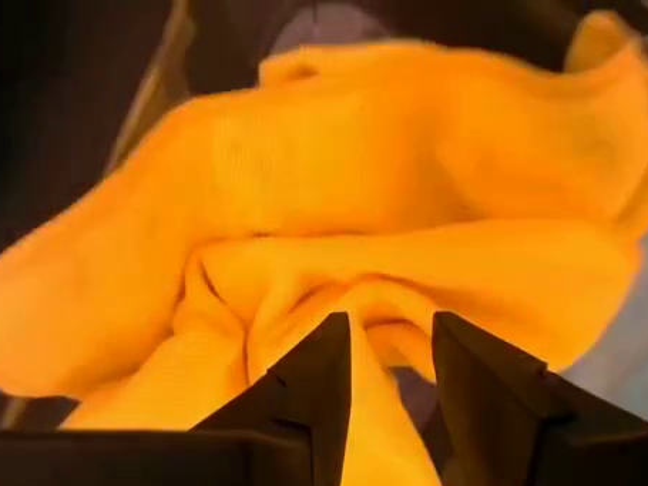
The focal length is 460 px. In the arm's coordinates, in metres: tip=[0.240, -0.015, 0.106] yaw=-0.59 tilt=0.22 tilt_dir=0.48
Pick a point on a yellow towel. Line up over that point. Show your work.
Yellow towel: pixel (425, 178)
Spot straight below the gripper: (371, 308)
Error right in the image ≈ 0.020 m
Error up in the image ≈ 0.039 m
Image right, in the arm's axes = (cos(yaw), sin(yaw)) = (cos(-0.59), sin(-0.59)) = (0.831, -0.556)
Image up, in the arm's axes = (-sin(yaw), cos(yaw)) = (0.556, 0.831)
Move = error right · image right + error up · image up = 0.020 · (0.831, -0.556) + 0.039 · (0.556, 0.831) = (0.038, 0.021) m
Target = tip + move = (0.240, -0.015) + (0.038, 0.021) = (0.278, 0.006) m
Distance to move = √(0.038² + 0.021²) = 0.043 m
Already lined up (within 0.02 m)? 0.043 ≥ 0.02, so no
